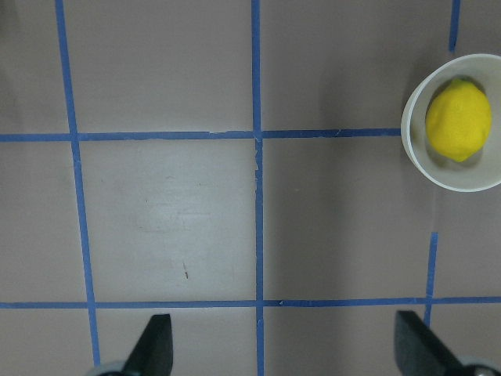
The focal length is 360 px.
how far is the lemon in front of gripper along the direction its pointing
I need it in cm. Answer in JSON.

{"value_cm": 27.0}

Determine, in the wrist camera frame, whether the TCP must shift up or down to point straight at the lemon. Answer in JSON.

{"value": "up"}

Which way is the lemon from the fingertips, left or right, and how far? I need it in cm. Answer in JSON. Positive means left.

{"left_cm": -22.1}

